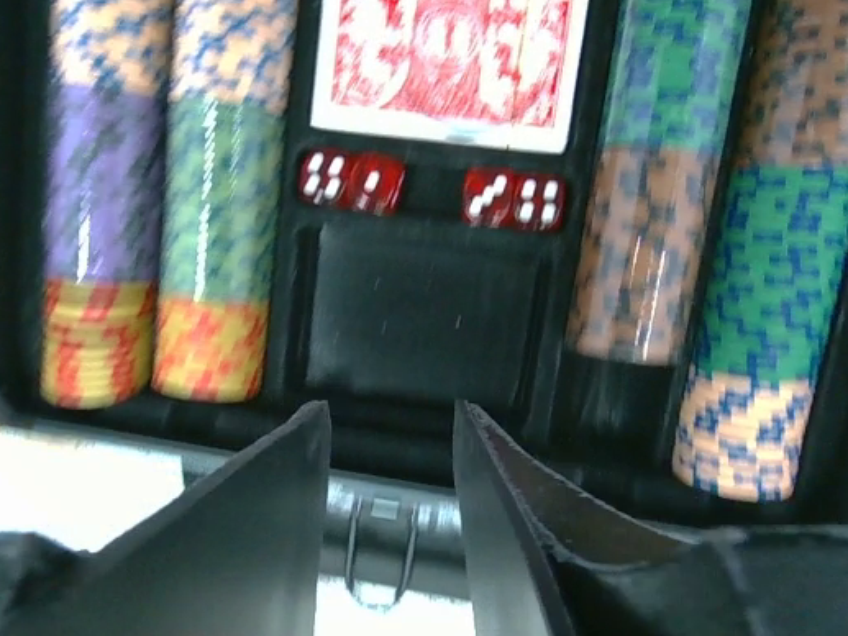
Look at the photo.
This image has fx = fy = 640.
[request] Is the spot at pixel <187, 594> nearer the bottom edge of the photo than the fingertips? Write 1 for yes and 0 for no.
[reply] 1
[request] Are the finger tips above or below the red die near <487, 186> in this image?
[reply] below
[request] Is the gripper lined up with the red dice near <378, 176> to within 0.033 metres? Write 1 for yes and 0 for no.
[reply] 1
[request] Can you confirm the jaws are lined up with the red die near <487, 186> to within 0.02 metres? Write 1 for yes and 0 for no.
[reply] 0
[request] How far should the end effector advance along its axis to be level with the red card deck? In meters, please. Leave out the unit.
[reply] 0.135
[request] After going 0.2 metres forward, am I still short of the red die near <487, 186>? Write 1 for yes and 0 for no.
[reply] 0
